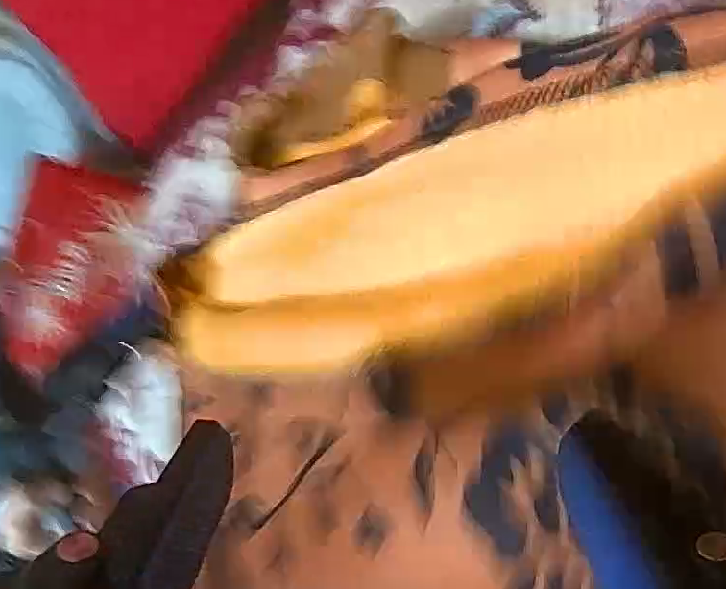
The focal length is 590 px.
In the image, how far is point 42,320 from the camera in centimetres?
74.4

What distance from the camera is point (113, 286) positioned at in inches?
30.42

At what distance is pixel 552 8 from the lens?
0.196 metres

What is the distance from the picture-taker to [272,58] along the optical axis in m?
0.451

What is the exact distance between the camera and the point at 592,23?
179 millimetres

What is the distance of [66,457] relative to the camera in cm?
30.2

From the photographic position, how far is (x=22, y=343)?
2.425ft

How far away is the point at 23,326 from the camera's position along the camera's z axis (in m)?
0.738
